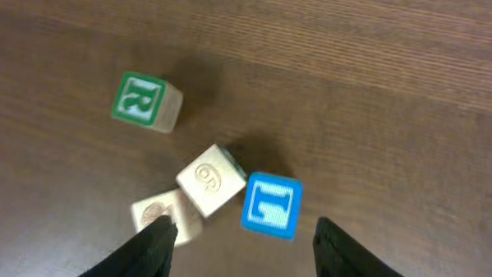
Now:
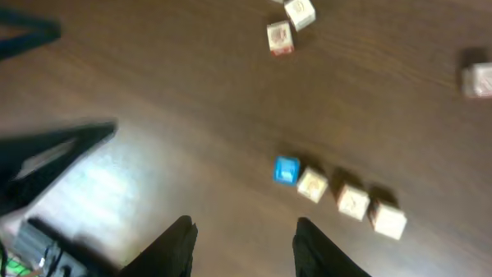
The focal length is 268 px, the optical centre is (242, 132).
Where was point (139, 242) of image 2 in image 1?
out of view
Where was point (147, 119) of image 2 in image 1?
out of view
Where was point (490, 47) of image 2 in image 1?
out of view
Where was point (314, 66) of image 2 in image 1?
[247, 260]
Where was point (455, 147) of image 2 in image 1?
out of view
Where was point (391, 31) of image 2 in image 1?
[388, 175]
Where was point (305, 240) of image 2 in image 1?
on the gripper
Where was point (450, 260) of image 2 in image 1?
out of view
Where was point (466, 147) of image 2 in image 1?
out of view
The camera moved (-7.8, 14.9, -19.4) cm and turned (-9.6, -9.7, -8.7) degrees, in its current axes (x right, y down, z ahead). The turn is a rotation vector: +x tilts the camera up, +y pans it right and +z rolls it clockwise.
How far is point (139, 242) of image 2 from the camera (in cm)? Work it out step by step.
Same point in image 1: out of view, so can't triangulate
Depth ~ 46.2 cm
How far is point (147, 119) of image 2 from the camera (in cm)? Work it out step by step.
Same point in image 1: out of view, so can't triangulate
Depth ~ 45.2 cm
